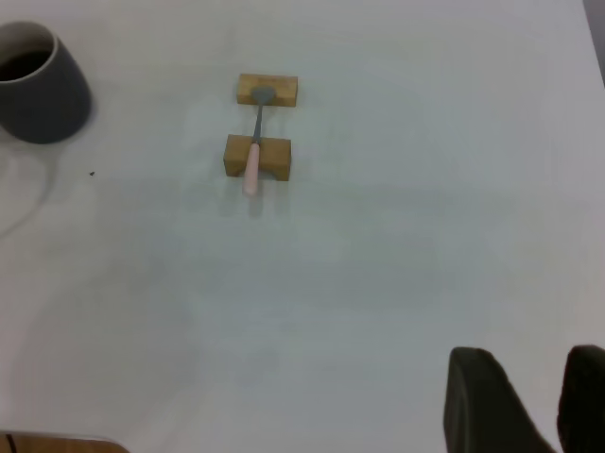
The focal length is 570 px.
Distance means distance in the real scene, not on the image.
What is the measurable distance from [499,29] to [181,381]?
20.23 inches

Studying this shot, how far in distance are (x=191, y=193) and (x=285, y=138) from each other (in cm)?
11.1

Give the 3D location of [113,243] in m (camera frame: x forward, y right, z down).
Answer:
(0.513, -0.163, 0.011)

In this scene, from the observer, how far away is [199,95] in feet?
1.966

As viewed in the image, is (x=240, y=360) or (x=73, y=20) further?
(x=73, y=20)

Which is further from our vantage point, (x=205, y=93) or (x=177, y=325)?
(x=205, y=93)

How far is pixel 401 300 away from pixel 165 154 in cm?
26.5

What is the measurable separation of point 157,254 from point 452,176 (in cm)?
28.6

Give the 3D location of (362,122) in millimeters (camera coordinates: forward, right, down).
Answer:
(587, 66, -111)

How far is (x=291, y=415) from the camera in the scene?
44.3 centimetres

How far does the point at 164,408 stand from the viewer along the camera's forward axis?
44.4cm

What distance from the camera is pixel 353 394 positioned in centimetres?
45.2

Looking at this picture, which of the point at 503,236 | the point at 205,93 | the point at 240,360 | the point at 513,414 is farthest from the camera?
the point at 205,93

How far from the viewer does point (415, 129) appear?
1.913 ft

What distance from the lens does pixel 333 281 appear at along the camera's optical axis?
498mm

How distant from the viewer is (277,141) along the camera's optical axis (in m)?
0.535

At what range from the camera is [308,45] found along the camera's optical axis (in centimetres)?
63.8

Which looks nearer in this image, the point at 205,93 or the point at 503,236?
the point at 503,236

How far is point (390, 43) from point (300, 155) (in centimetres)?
18.4

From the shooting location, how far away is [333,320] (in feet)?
1.577

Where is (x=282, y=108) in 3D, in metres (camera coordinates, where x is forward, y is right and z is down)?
(0.593, -0.016, -0.127)

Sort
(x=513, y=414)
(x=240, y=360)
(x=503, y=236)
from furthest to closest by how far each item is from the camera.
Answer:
(x=503, y=236) > (x=240, y=360) > (x=513, y=414)

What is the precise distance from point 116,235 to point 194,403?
0.169m
